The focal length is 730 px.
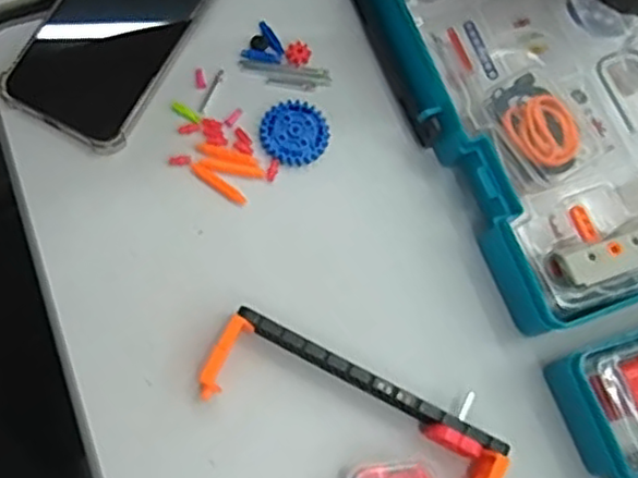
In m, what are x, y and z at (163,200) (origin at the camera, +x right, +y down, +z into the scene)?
(-0.090, -0.022, 0.411)

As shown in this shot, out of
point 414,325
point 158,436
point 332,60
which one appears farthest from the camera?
point 332,60

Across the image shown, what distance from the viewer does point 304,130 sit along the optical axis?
1.405 feet

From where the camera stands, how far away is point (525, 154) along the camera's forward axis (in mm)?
411

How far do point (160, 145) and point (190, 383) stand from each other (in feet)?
0.46

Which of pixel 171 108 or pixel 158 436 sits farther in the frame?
pixel 171 108

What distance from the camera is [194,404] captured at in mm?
377

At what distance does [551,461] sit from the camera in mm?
394

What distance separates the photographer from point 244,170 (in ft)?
1.38

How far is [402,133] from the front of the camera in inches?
17.29

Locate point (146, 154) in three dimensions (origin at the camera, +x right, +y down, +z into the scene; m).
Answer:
(-0.101, -0.050, 0.416)

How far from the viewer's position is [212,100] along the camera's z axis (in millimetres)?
432

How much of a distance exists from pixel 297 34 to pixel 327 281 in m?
0.16

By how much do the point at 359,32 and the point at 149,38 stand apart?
0.13m

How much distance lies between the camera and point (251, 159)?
424mm

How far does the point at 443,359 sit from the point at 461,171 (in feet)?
0.37

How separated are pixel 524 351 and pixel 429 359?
0.05 m

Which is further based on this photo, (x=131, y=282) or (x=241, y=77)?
(x=241, y=77)

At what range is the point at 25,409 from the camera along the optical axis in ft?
1.75

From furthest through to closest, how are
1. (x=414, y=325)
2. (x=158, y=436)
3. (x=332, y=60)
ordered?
(x=332, y=60), (x=414, y=325), (x=158, y=436)

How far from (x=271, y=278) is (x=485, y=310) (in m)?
0.12

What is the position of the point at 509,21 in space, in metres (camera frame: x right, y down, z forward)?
(0.116, -0.135, 0.471)

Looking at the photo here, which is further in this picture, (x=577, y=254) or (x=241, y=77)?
(x=241, y=77)
